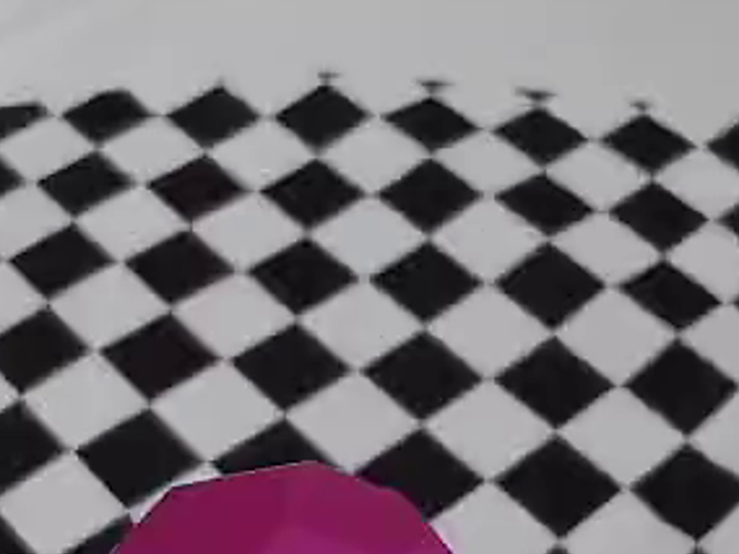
**Question:** Looking at this photo, what's the depth of point (48, 287), in cm?
**Answer:** 31.9

**Question:** Please report the distance between the lens and point (433, 209). I need it in cm.
**Answer:** 34.0

**Question:** Can you tell how far point (568, 414) is from the camera, in cm?
**Answer:** 29.7

**Question:** Estimate the distance from the camera to point (641, 360). I need it in cm.
**Answer:** 30.8

**Question:** If you measured from the camera, would point (737, 58) or point (576, 378) be closer?
**Answer:** point (576, 378)

